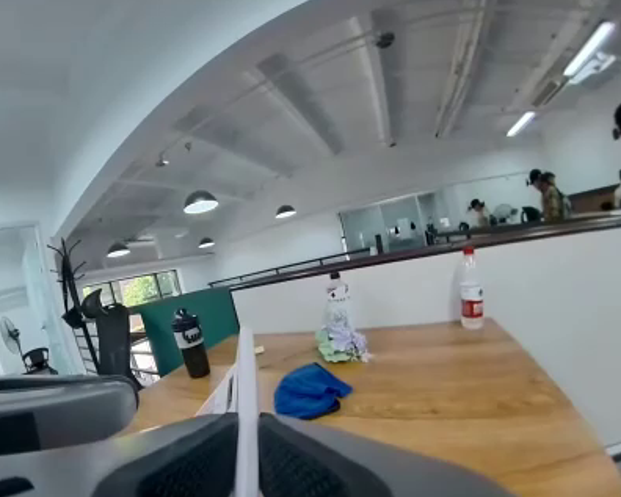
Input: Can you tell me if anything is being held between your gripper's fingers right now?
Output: Nothing appears to be held
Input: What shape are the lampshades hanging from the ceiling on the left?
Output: Dome-shaped
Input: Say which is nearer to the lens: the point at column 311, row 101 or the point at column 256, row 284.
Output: point at column 256, row 284
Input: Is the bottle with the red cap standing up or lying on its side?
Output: Standing upright
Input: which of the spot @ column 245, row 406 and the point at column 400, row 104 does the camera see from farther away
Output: point at column 400, row 104
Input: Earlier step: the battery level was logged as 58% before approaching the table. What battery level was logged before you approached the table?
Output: 58%
